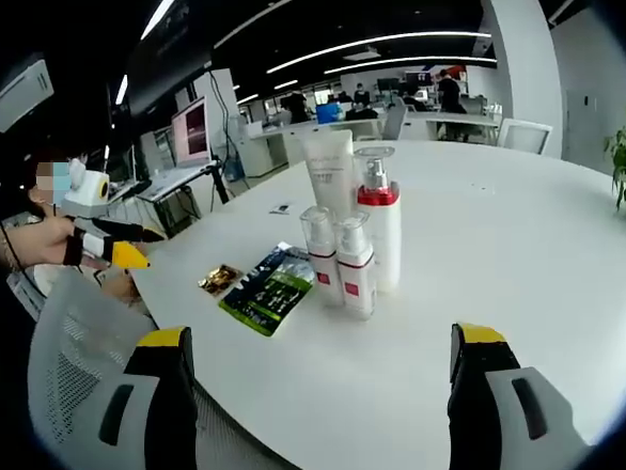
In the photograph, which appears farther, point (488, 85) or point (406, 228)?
point (488, 85)

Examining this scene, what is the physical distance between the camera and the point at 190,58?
17.71 inches

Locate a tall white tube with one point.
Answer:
(330, 176)

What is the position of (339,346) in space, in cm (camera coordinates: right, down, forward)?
(2.6, 11.6, 21.4)

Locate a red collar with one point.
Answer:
[378,196]

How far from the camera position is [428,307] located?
224 mm

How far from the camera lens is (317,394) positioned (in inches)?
6.77

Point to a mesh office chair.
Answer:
[83, 369]

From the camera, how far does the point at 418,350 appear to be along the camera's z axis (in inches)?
7.26

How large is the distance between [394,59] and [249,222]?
19.320 feet

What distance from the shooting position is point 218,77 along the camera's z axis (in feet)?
11.838

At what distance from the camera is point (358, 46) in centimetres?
389.9

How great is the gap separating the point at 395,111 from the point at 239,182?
9.522 feet

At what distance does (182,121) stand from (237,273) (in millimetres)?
756

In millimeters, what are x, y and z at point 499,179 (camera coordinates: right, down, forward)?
(507, -147, 448)

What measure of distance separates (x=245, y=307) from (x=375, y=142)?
3.367ft

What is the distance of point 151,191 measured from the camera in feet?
2.053

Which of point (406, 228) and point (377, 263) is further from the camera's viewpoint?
point (406, 228)

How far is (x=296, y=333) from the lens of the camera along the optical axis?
9.42 inches

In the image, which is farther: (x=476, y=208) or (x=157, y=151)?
(x=157, y=151)
